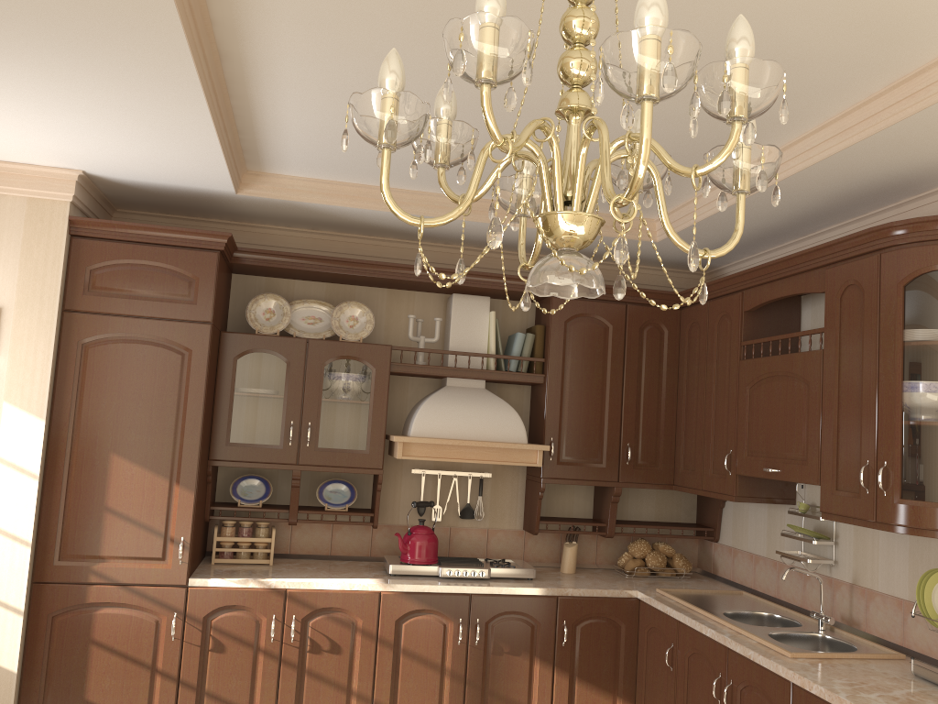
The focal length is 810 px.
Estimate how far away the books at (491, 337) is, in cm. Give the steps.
Edges: (491, 311), (490, 370)
Real size ≈ 31.0 cm
Size in the image = √((491 - 490)² + (370 - 311)²) = 59 px
Distance from the camera = focal length · real size / size in the image = 810 · 31.0 / 59 = 425.6 cm
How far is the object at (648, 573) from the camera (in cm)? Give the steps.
Edges: (615, 571), (691, 573)
Real size ≈ 39.6 cm
Size in the image = √((691 - 615)² + (573 - 571)²) = 76 px
Distance from the camera = focal length · real size / size in the image = 810 · 39.6 / 76 = 422.1 cm
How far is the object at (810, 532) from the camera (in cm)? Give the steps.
Edges: (787, 525), (830, 539)
Real size ≈ 19.1 cm
Size in the image = √((830 - 787)² + (539 - 525)²) = 45 px
Distance from the camera = focal length · real size / size in the image = 810 · 19.1 / 45 = 343.8 cm
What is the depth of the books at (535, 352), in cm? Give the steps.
Edges: (536, 324), (536, 373)
Real size ≈ 25.8 cm
Size in the image = 373 - 324 = 49 px
Distance from the camera = focal length · real size / size in the image = 810 · 25.8 / 49 = 426.5 cm
